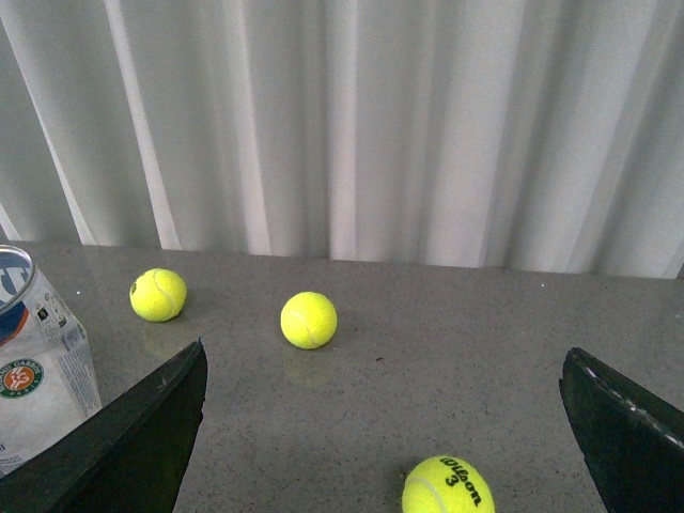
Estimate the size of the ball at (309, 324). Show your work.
Real span ~ 6.7 cm
Opposite edges: (309, 292), (309, 348)
Span in the image = 348 - 292 = 56 px
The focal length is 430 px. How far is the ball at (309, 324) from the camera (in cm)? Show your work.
Distance from the camera = focal length * real span / span in the image = 430 * 6.7 / 56 = 51.4 cm
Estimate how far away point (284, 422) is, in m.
0.427
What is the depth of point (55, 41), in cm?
58.8
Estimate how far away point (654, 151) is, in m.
0.606
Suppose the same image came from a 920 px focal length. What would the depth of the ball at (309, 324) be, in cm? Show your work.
Distance from the camera = focal length * real span / span in the image = 920 * 6.7 / 56 = 110.1 cm
